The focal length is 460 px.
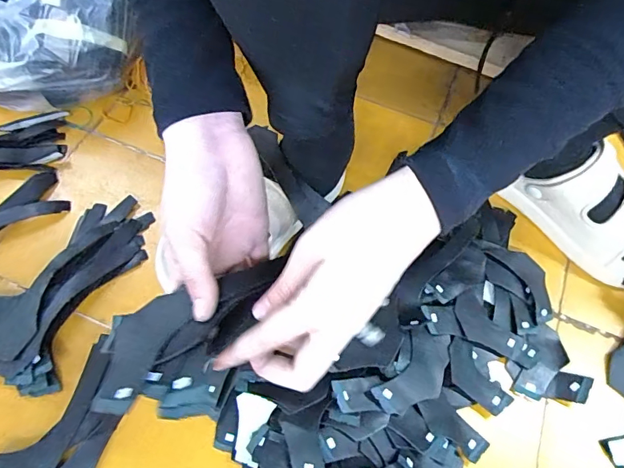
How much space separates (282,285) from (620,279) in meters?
0.43

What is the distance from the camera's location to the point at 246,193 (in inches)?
12.26

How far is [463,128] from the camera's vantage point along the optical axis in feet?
0.85

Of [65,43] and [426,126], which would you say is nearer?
[65,43]

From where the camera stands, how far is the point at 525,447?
441 mm

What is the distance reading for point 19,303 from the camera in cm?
45.6

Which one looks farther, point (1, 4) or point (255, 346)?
point (1, 4)

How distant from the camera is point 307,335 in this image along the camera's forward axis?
26.2cm

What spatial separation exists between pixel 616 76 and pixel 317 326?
225 mm

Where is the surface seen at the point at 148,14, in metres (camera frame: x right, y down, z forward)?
(-0.108, -0.145, 0.299)

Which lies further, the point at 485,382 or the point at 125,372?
the point at 485,382

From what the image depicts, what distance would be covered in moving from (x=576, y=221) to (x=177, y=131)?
425mm

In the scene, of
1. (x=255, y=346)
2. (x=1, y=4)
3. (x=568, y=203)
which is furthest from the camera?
(x=1, y=4)

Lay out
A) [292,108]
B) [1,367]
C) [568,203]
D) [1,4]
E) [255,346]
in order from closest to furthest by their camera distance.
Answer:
[255,346] < [292,108] < [1,367] < [568,203] < [1,4]

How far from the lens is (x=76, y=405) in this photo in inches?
16.96

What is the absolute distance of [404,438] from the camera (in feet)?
1.34

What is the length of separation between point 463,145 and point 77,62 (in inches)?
18.58

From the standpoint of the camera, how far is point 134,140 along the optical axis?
0.58 meters

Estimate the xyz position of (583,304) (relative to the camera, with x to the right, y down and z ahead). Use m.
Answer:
(0.308, 0.080, 0.514)

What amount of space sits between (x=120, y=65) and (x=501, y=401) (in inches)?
22.52

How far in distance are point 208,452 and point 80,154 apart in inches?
14.97

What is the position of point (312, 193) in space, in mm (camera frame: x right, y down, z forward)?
(0, -40, 444)

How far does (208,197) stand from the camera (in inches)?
11.42
